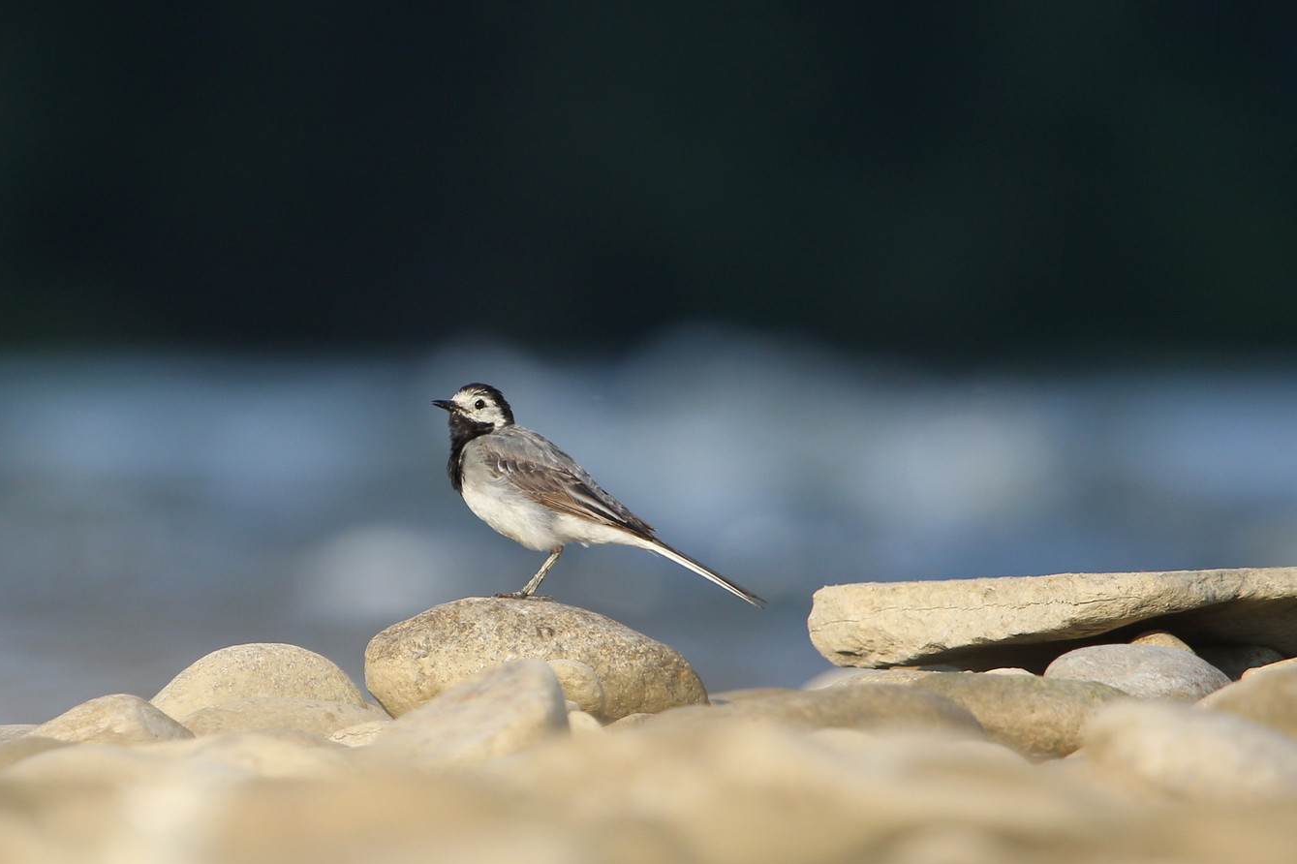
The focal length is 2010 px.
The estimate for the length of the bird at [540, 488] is 19.1 centimeters.
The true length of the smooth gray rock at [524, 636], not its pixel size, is 14.1 centimeters.
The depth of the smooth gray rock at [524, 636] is 88.7 centimeters.
